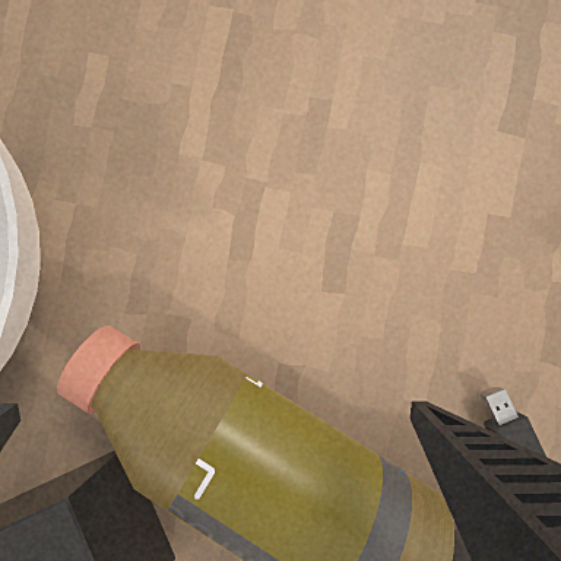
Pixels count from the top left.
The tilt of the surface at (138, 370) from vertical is 41 degrees.
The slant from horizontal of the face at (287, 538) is 6 degrees.
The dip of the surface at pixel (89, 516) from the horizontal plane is 90 degrees.
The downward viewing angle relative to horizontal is 87 degrees.
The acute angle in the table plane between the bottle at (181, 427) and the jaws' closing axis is 31 degrees.
